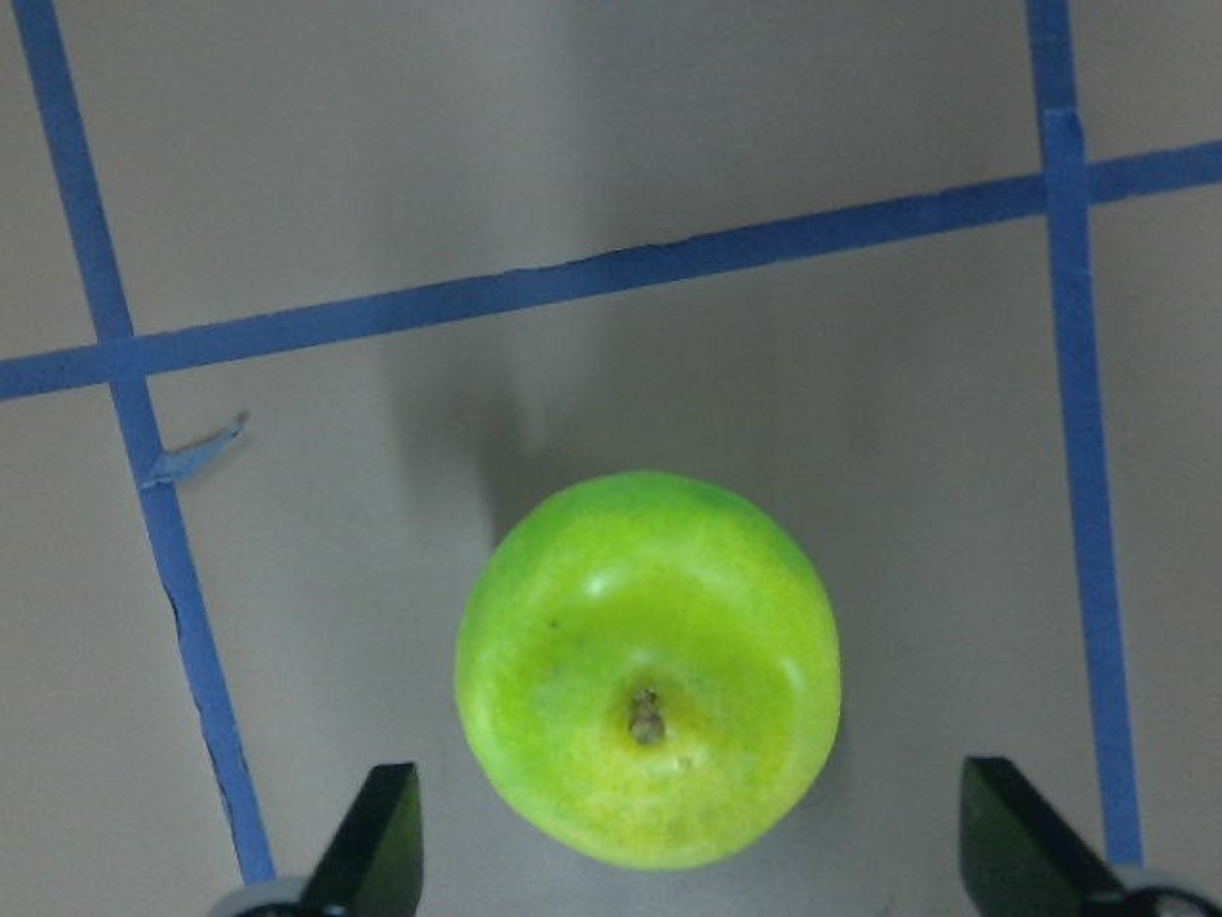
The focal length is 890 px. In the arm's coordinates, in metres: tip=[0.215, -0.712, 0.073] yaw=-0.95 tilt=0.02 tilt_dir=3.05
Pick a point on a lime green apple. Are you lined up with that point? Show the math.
Lime green apple: at (646, 660)
Where the gripper would land: (682, 755)
Gap right in the image ≈ -0.007 m
Gap up in the image ≈ 0.020 m
Image right, in the arm's axes = (cos(yaw), sin(yaw)) = (cos(-0.95), sin(-0.95)) = (0.582, -0.813)
Image up, in the arm's axes = (-sin(yaw), cos(yaw)) = (0.813, 0.582)
Move = gap right × image right + gap up × image up = -0.007 × (0.582, -0.813) + 0.020 × (0.813, 0.582) = (0.012, 0.017) m
Target = tip + move = (0.215, -0.712) + (0.012, 0.017) = (0.227, -0.695) m
Length of the move = √(0.012² + 0.017²) = 0.021 m
Lined up (within 0.02 m)? 0.021 ≥ 0.02, so no
